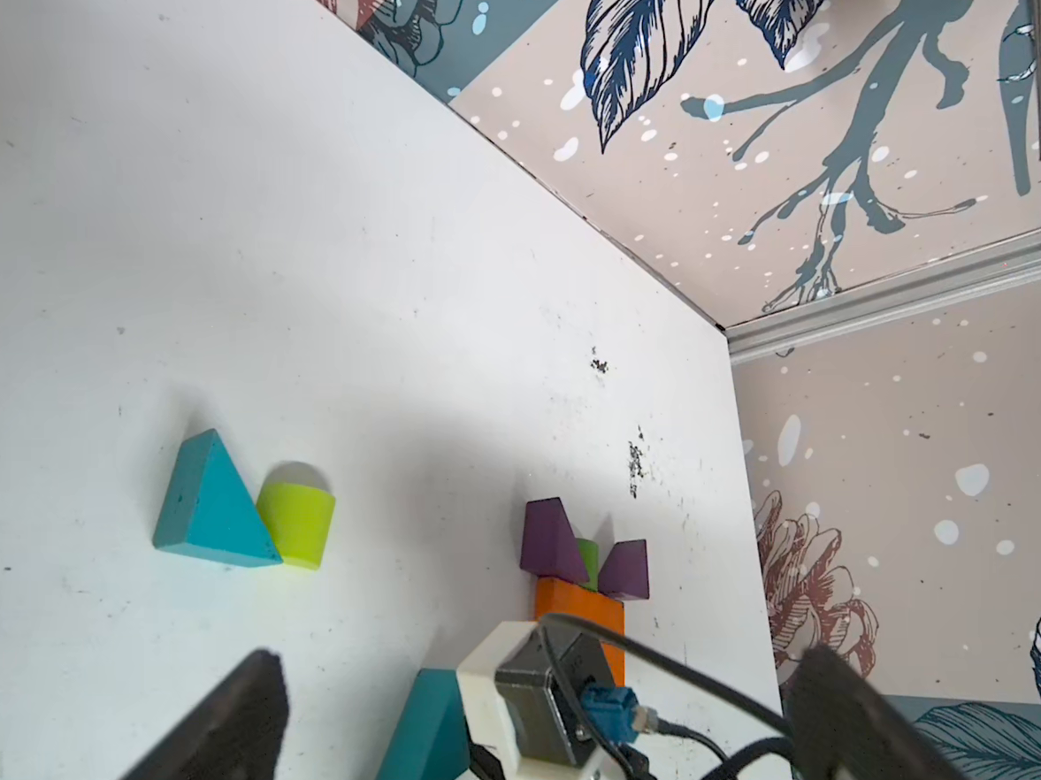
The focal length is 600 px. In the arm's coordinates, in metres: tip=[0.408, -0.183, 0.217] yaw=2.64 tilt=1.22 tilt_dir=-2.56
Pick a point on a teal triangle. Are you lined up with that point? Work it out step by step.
Teal triangle: at (207, 522)
Where the gripper would land if lowered vertically: (69, 684)
Error right in the picture: about 0.017 m
Error up in the picture: about 0.049 m
Picture right, in the arm's axes = (cos(yaw), sin(yaw)) = (cos(2.64), sin(2.64)) = (-0.877, 0.481)
Picture up, in the arm's axes = (-sin(yaw), cos(yaw)) = (-0.481, -0.877)
Move = error right * picture right + error up * picture up = 0.017 * (-0.877, 0.481) + 0.049 * (-0.481, -0.877) = (-0.038, -0.035) m
New position = tip + move = (0.408, -0.183) + (-0.038, -0.035) = (0.370, -0.218) m
Distance to move = sqrt((-0.038)^2 + (-0.035)^2) = 0.052 m
Lined up (within 0.02 m)? 0.052 >= 0.02, so no
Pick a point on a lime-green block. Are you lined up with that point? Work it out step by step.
Lime-green block: at (295, 508)
Where the gripper would land if lowered vertically: (69, 684)
Error right in the picture: about 0.058 m
Error up in the picture: about 0.065 m
Picture right, in the arm's axes = (cos(yaw), sin(yaw)) = (cos(2.64), sin(2.64)) = (-0.877, 0.481)
Picture up, in the arm's axes = (-sin(yaw), cos(yaw)) = (-0.481, -0.877)
Move = error right * picture right + error up * picture up = 0.058 * (-0.877, 0.481) + 0.065 * (-0.481, -0.877) = (-0.082, -0.029) m
New position = tip + move = (0.408, -0.183) + (-0.082, -0.029) = (0.326, -0.212) m
Distance to move = sqrt((-0.082)^2 + (-0.029)^2) = 0.087 m
Lined up (within 0.02 m)? 0.087 >= 0.02, so no
